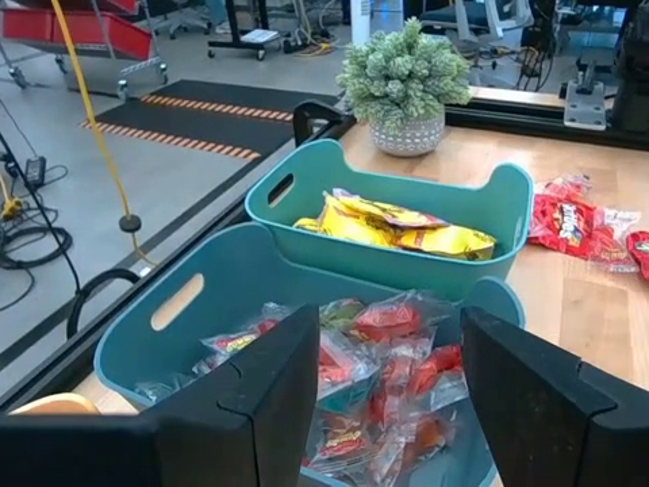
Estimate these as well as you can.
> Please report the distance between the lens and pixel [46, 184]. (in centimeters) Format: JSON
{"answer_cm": 241}
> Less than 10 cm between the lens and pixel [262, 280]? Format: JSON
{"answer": false}
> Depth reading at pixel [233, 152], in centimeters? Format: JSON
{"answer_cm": 252}
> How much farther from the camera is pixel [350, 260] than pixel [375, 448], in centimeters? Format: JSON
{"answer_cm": 6}
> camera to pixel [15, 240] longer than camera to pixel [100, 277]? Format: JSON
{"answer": true}
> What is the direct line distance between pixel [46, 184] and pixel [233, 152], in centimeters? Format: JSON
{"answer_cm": 97}
